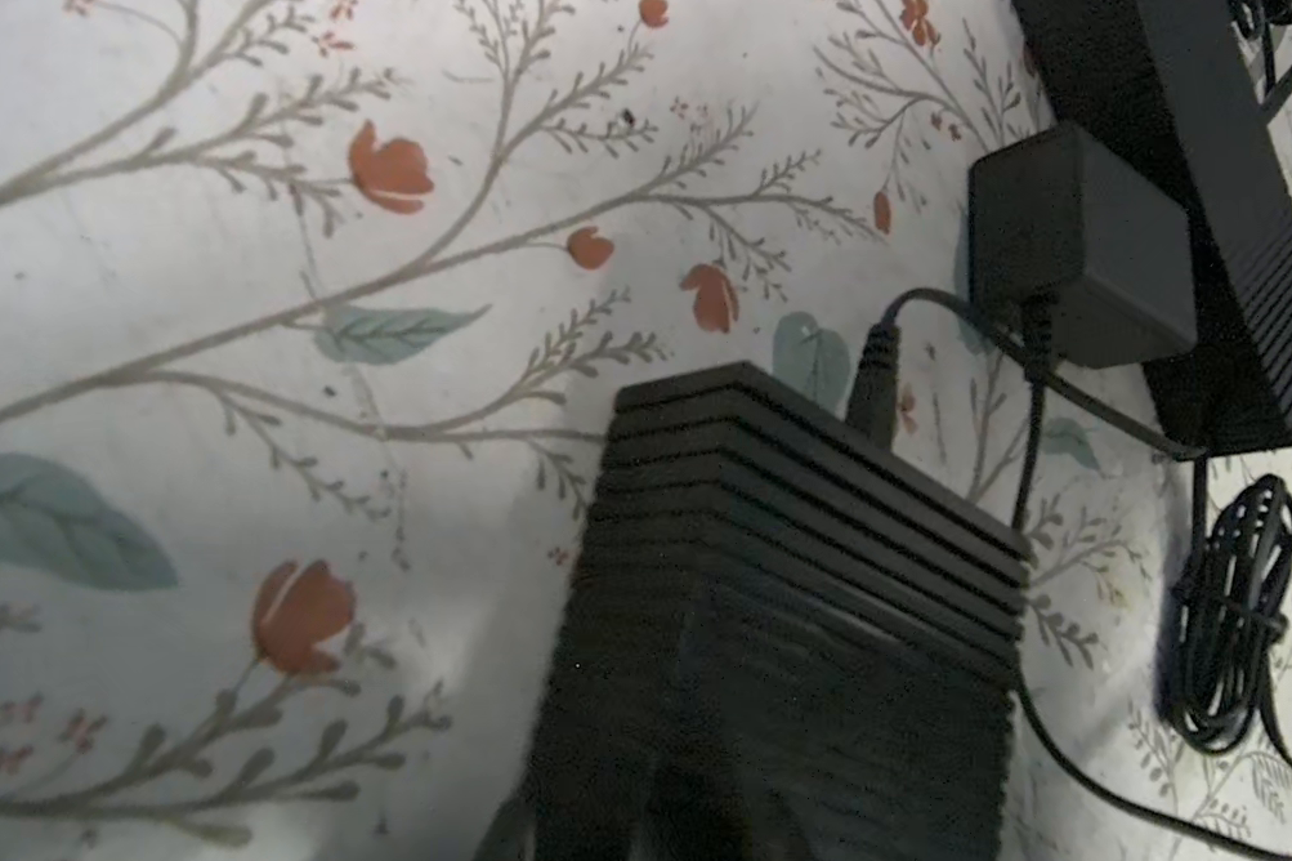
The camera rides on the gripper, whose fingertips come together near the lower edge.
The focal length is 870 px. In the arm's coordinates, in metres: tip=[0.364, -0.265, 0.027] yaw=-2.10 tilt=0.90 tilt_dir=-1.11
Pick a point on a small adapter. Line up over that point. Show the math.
Small adapter: at (1074, 264)
Spot straight below the gripper: (631, 856)
Error right in the picture: about 0.106 m
Error up in the picture: about 0.084 m
Picture right, in the arm's axes = (cos(yaw), sin(yaw)) = (cos(-2.10), sin(-2.10)) = (-0.505, -0.863)
Picture up, in the arm's axes = (-sin(yaw), cos(yaw)) = (0.863, -0.505)
Move = error right * picture right + error up * picture up = 0.106 * (-0.505, -0.863) + 0.084 * (0.863, -0.505) = (0.019, -0.134) m
Goal = tip + move = (0.364, -0.265) + (0.019, -0.134) = (0.383, -0.399) m
Distance to move = sqrt(0.019^2 + (-0.134)^2) = 0.135 m
Lined up already (within 0.02 m)? 0.135 >= 0.02, so no
